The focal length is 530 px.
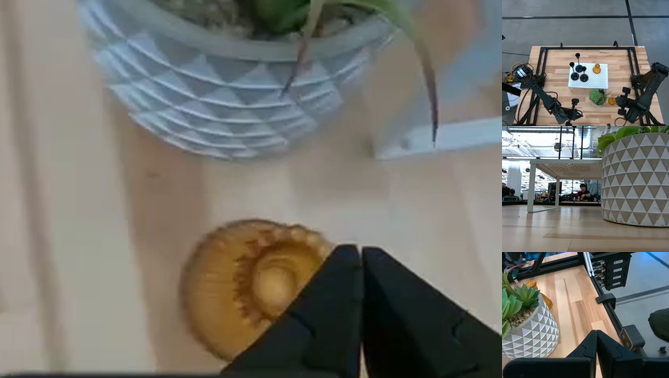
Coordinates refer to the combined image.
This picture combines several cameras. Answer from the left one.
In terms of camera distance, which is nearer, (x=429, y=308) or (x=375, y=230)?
(x=429, y=308)

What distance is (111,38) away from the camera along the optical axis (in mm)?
174

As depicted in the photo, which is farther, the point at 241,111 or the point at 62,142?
the point at 62,142

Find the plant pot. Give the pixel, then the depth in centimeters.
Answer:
(226, 75), 16.0 centimeters

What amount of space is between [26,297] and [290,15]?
0.17 metres

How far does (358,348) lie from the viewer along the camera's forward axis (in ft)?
0.22

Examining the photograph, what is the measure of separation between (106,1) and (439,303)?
0.12 meters

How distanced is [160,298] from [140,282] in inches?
0.46

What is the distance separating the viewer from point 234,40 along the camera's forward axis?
0.487ft

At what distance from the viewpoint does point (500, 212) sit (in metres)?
0.28

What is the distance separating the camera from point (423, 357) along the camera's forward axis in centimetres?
6.1

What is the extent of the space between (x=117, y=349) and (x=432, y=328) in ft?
0.65

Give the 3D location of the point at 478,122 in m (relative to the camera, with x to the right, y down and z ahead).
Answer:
(0.132, -0.038, 0.292)

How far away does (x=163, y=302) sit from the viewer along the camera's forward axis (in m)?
0.25

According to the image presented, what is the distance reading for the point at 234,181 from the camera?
0.870ft

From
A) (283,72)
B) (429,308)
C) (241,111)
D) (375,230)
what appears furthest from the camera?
(375,230)

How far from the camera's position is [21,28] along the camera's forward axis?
0.26 m

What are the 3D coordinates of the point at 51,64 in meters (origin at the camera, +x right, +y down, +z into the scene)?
(-0.095, -0.060, 0.263)

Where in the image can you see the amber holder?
[252,277]
